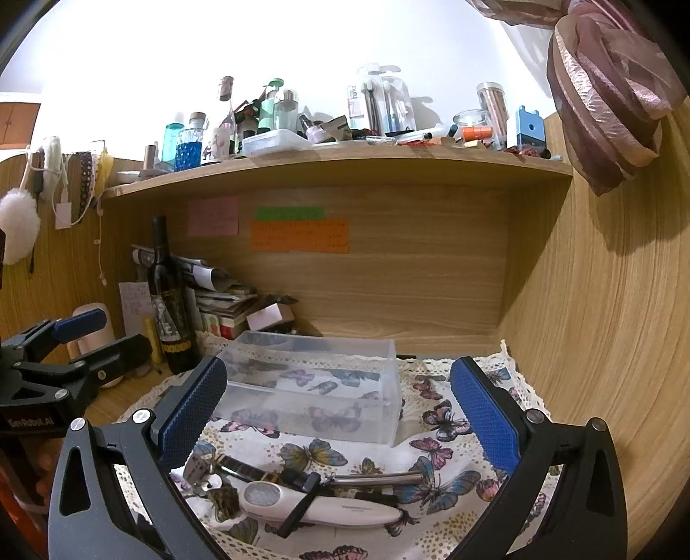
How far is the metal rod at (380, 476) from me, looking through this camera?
About 8.9 in

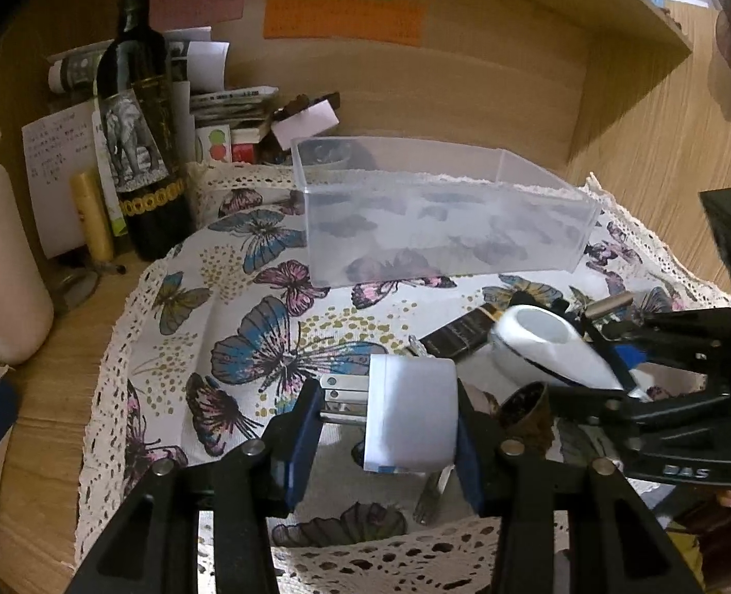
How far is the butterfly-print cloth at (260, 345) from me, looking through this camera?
About 6.8 in

